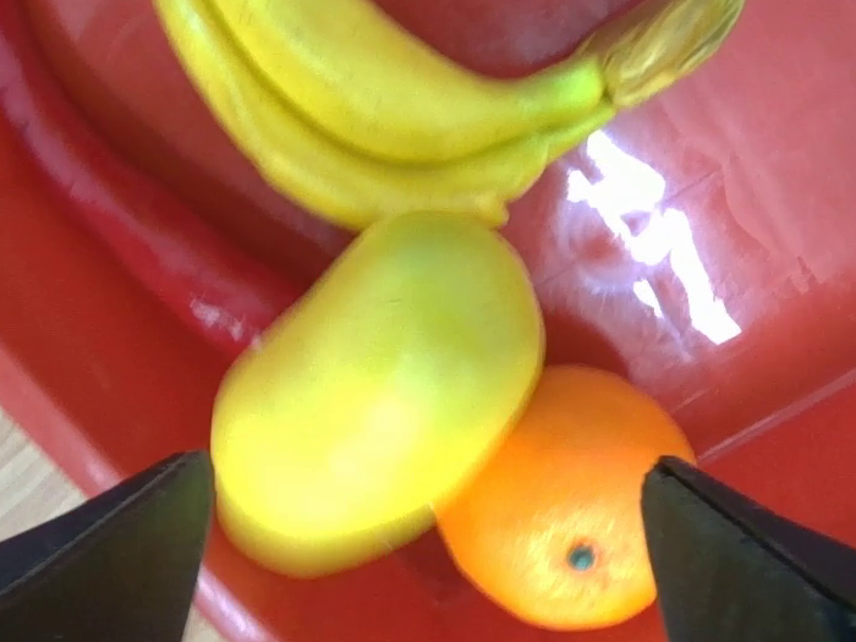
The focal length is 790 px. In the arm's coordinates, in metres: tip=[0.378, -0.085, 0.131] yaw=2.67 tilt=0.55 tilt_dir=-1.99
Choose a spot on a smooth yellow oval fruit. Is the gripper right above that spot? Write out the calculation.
Smooth yellow oval fruit: pixel (371, 400)
Spot straight below the gripper: (427, 414)
Offset right in the image ≈ -0.012 m
Offset up in the image ≈ 0.003 m
Image right, in the arm's axes = (cos(yaw), sin(yaw)) = (cos(2.67), sin(2.67)) = (-0.891, 0.454)
Image up, in the arm's axes = (-sin(yaw), cos(yaw)) = (-0.454, -0.891)
Move = offset right · image right + offset up · image up = -0.012 · (-0.891, 0.454) + 0.003 · (-0.454, -0.891) = (0.009, -0.008) m
Goal = tip + move = (0.378, -0.085) + (0.009, -0.008) = (0.387, -0.093) m
Length of the move = √(0.009² + (-0.008)²) = 0.012 m
Lined up (within 0.02 m)? 0.012 < 0.02, so yes
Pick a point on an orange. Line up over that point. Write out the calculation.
Orange: pixel (539, 526)
Spot straight below the gripper: (427, 414)
Offset right in the image ≈ 0.028 m
Offset up in the image ≈ -0.037 m
Image right, in the arm's axes = (cos(yaw), sin(yaw)) = (cos(2.67), sin(2.67)) = (-0.891, 0.454)
Image up, in the arm's axes = (-sin(yaw), cos(yaw)) = (-0.454, -0.891)
Move = offset right · image right + offset up · image up = 0.028 · (-0.891, 0.454) + (-0.037) · (-0.454, -0.891) = (-0.008, 0.046) m
Goal = tip + move = (0.378, -0.085) + (-0.008, 0.046) = (0.370, -0.039) m
Length of the move = √((-0.008)² + 0.046²) = 0.047 m
Lined up before the move (within 0.02 m)? 0.047 ≥ 0.02, so no
